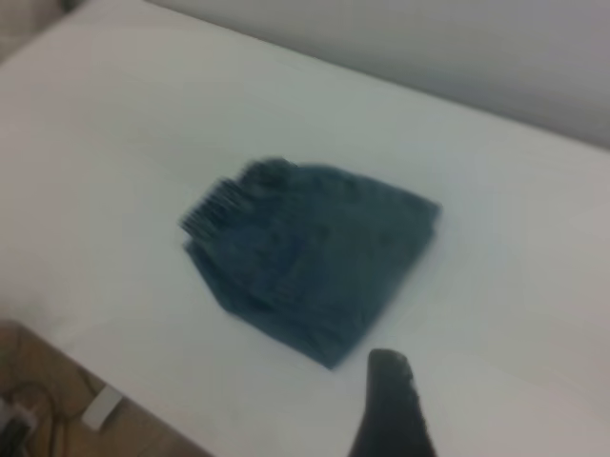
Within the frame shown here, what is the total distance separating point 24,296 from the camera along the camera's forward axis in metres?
0.695

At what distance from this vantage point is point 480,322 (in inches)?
24.16

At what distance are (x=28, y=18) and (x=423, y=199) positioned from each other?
2.478 feet

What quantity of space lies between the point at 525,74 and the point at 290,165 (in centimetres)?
32.5

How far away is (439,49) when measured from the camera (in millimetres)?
799

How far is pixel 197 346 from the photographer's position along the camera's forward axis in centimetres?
63.6

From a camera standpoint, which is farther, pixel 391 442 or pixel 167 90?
pixel 167 90

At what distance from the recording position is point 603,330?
59.2cm

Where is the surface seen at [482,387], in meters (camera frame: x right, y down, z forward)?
(0.180, 0.151, 0.575)

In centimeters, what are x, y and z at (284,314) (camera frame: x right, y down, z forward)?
(-1.6, 9.0, 63.9)

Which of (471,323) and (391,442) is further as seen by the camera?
(471,323)

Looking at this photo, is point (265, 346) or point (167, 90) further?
point (167, 90)

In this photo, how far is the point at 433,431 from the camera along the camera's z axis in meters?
0.557

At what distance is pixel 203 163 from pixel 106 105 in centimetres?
19.9

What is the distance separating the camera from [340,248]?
0.678 m

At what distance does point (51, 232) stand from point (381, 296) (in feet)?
1.391

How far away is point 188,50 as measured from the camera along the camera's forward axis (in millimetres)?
908
